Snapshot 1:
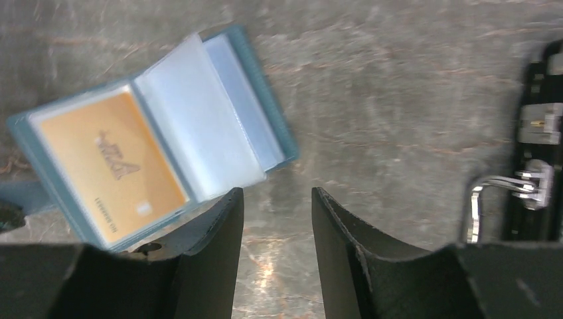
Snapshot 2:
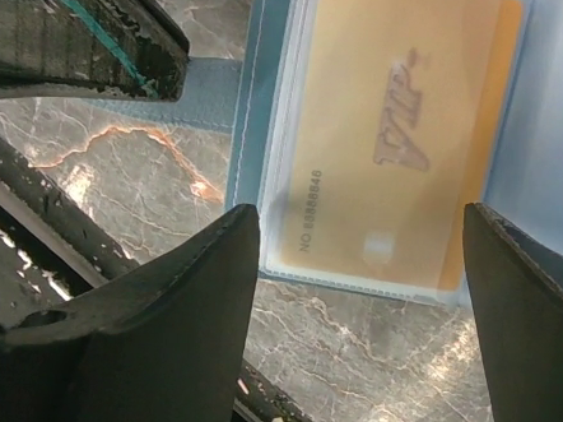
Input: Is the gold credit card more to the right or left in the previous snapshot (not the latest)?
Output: left
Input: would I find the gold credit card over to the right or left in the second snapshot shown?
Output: right
